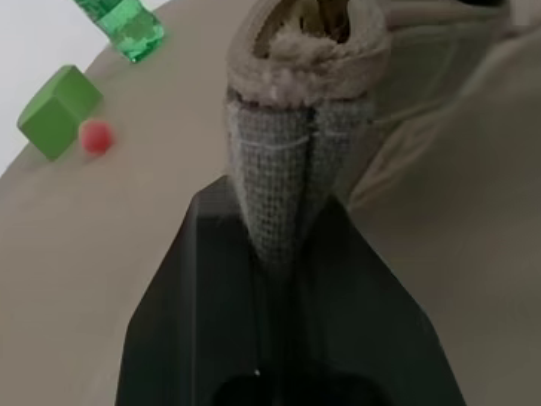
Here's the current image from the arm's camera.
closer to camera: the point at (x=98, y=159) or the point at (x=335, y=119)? the point at (x=335, y=119)
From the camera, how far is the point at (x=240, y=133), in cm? 6.6 cm
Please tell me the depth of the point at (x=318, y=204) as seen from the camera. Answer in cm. 7.1 cm
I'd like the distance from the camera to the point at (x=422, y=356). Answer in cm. 6.5 cm
